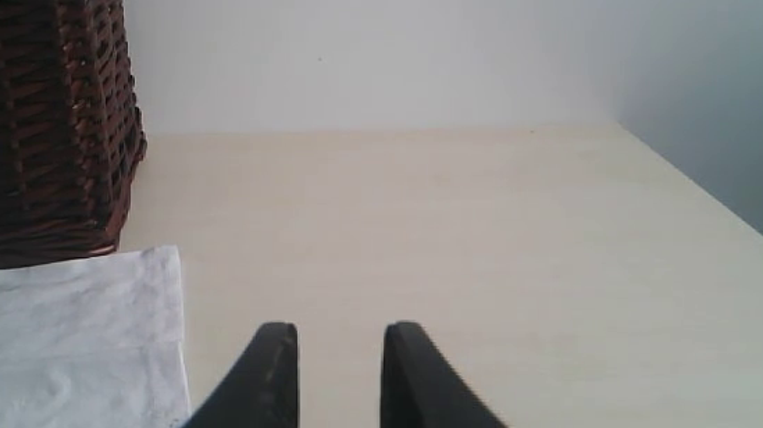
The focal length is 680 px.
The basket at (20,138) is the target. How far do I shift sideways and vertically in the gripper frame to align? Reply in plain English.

Shift 19.3 cm left and 5.3 cm down.

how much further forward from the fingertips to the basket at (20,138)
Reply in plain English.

31.1 cm from the fingertips.

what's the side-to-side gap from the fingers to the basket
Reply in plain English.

It's 19.3 cm left.

